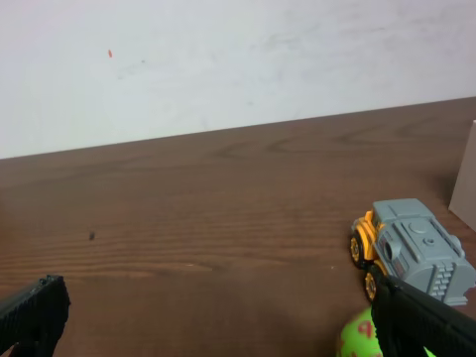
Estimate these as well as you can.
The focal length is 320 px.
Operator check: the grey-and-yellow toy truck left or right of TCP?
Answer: right
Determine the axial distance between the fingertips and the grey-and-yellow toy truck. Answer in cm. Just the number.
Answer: 11.2
